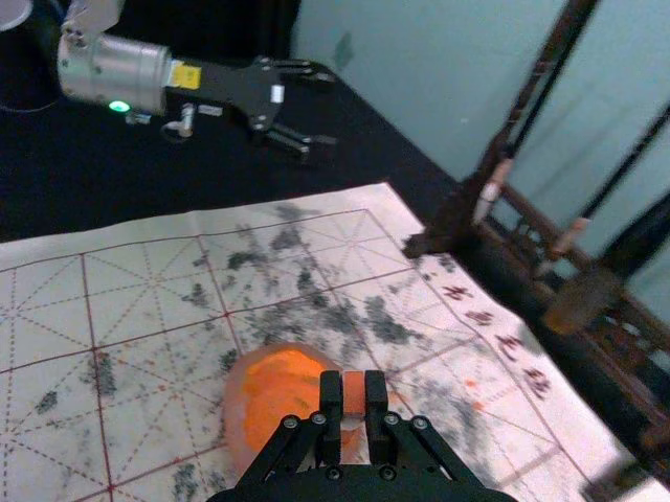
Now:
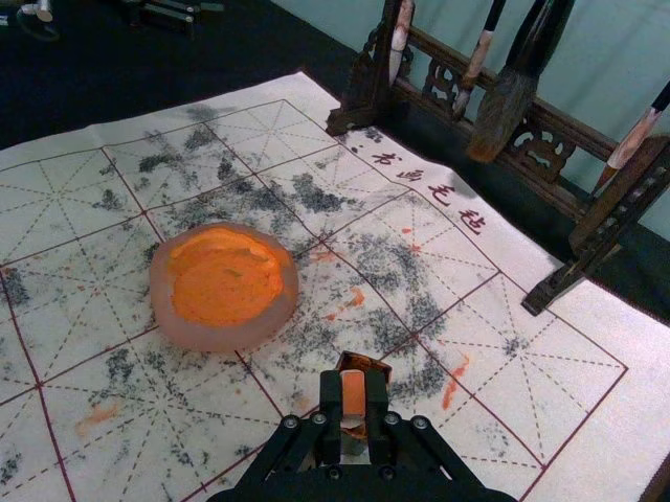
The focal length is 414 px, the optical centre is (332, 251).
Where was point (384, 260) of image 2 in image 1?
[446, 415]
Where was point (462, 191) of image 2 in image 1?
[529, 347]
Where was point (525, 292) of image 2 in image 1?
[584, 477]
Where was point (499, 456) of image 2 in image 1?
out of view
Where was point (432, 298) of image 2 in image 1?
[489, 467]
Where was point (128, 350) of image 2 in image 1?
[194, 467]
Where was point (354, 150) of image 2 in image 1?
[426, 277]
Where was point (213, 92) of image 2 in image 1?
[303, 191]
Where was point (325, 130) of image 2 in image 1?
[401, 250]
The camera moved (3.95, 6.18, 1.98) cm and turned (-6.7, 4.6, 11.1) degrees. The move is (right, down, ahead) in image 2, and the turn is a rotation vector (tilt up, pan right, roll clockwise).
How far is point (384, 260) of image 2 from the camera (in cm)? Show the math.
Match in image 1: (446, 415)
Lens distortion: small
Corrected for the turn = (446, 415) rotated by (6.7, -4.6, -11.1) degrees = (431, 339)
Shift in y = 339 − 260 = 79 px
Pixels from centre = 339 − 251 = 88 px
Depth = (focal length × move down − pixels from centre × move ahead) ÷ shift = (414 × 6.18 − 88 × 1.98) ÷ 79 = (2558.52 − 174.24) ÷ 79 = 2384.28 ÷ 79 = 30.2 cm
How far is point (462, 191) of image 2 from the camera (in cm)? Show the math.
Match in image 1: (529, 347)
Lens distortion: small
Corrected for the turn = (529, 347) rotated by (6.7, -4.6, -11.1) degrees = (497, 261)
Shift in y = 261 − 191 = 70 px
Pixels from centre = 261 − 251 = 10 px
Depth = (focal length × move down − pixels from centre × move ahead) ÷ shift = (414 × 6.18 − 10 × 1.98) ÷ 70 = (2558.52 − 19.8) ÷ 70 = 2538.72 ÷ 70 = 36.3 cm
